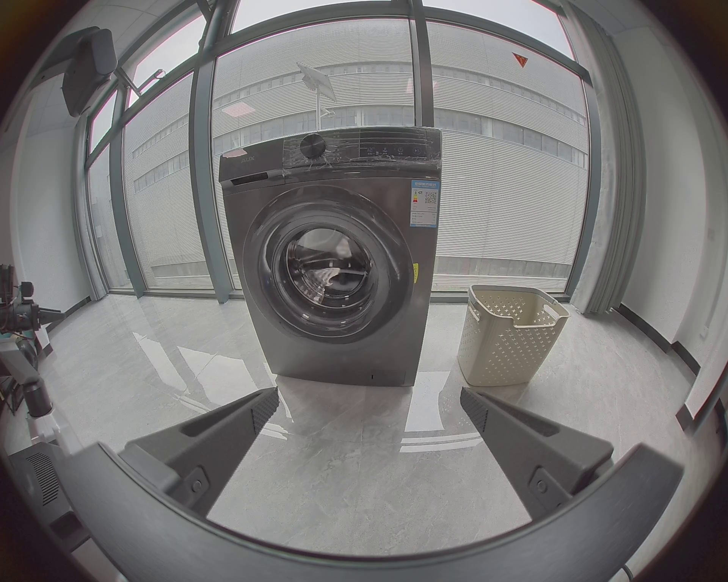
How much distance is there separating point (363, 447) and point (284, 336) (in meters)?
0.451

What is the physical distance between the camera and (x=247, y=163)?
0.408 metres

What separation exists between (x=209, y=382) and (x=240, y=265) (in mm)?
600

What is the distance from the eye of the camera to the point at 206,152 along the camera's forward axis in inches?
38.25

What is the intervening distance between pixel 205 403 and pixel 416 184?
1055 millimetres

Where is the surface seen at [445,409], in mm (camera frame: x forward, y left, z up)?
(615, -293, -433)

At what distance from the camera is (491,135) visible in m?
0.828

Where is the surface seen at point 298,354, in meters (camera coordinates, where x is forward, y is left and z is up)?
(0.681, 0.243, -0.236)

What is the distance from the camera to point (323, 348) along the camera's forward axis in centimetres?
65.1

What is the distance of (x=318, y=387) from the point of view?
2.382ft

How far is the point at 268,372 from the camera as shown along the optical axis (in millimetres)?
782

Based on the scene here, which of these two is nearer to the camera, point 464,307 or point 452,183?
point 452,183

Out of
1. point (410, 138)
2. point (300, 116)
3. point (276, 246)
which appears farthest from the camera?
point (300, 116)

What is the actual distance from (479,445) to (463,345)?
0.402 m

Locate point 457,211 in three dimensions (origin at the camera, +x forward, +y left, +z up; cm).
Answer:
(105.4, -55.3, 47.0)

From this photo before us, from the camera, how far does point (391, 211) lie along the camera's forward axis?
1.457 ft

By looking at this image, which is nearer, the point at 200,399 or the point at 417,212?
the point at 417,212

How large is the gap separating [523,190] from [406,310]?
1.180 m

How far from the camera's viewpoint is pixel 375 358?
649mm

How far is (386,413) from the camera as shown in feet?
2.036

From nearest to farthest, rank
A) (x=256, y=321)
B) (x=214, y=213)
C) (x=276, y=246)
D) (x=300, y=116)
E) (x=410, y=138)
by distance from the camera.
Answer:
(x=410, y=138)
(x=276, y=246)
(x=256, y=321)
(x=300, y=116)
(x=214, y=213)

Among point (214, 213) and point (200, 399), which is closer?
point (200, 399)

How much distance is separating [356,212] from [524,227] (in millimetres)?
1248
